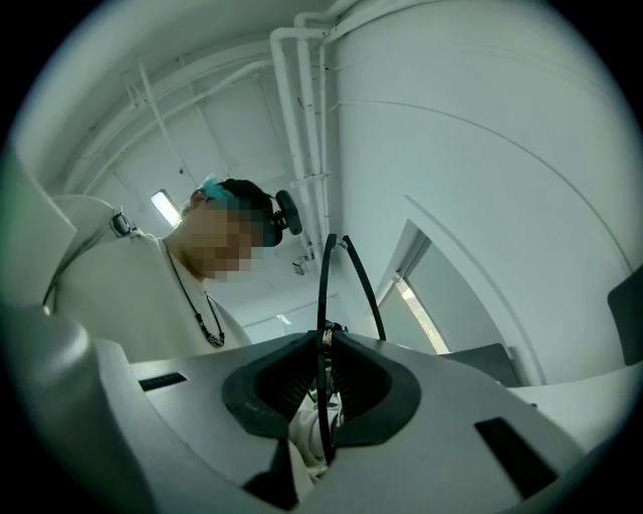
Say how far the spot at pixel [231, 171] is from the spot at pixel [298, 283].
a. 23.7 ft
b. 4.1 ft
c. 13.2 ft
d. 7.4 ft
d
In this picture, how far from the camera is the spot at pixel [231, 171]?
a. 2.8 ft
b. 5.9 ft
b
Compare the depth of the spot at pixel [246, 151] and the spot at pixel [298, 283]; which is closer to the camera?
a. the spot at pixel [298, 283]
b. the spot at pixel [246, 151]
b
What's the as-the-crow-flies distance from the spot at pixel [246, 151] to the spot at pixel [464, 265]?
a. 15.0 ft
b. 8.1 ft
b
